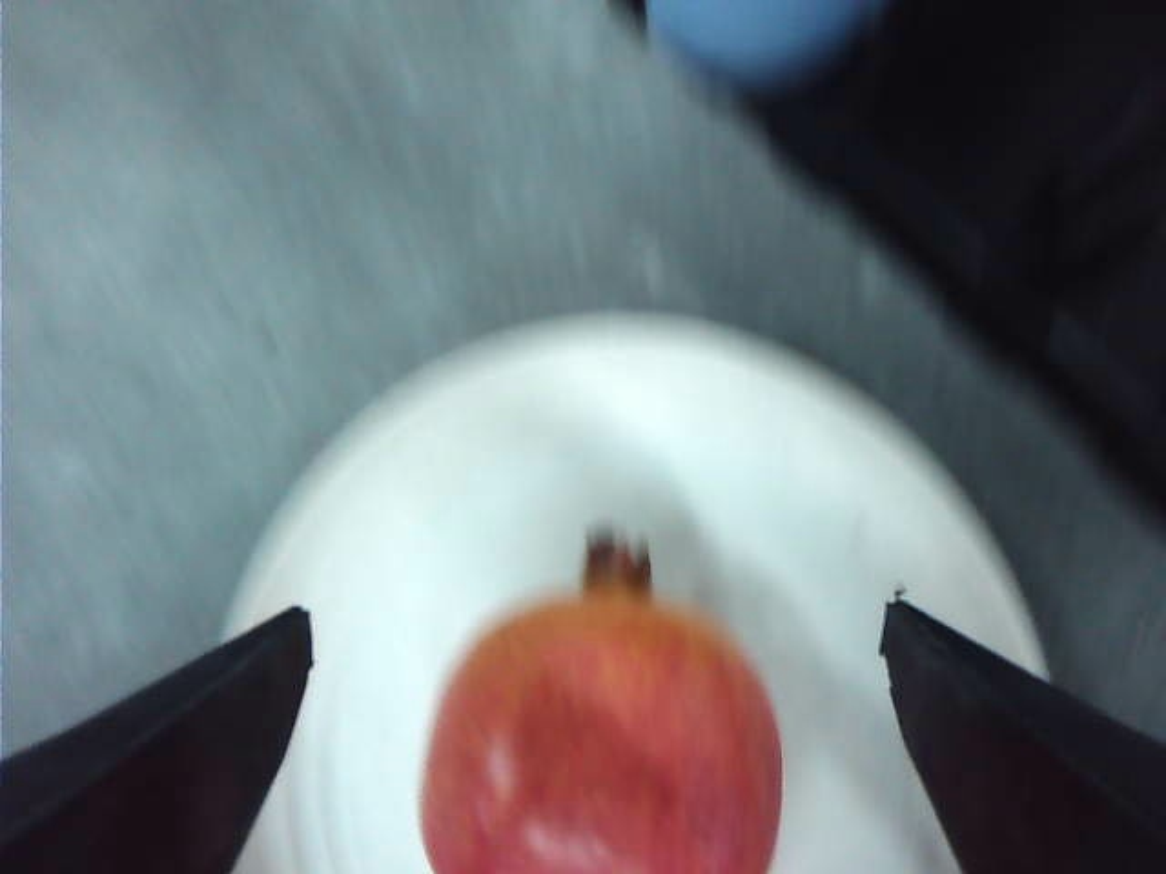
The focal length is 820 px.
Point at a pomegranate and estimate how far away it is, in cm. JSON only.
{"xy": [602, 747], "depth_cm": 14.8}
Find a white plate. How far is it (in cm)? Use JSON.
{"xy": [456, 472], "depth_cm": 23.0}
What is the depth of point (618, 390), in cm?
22.1
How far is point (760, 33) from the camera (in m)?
0.180
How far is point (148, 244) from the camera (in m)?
0.281
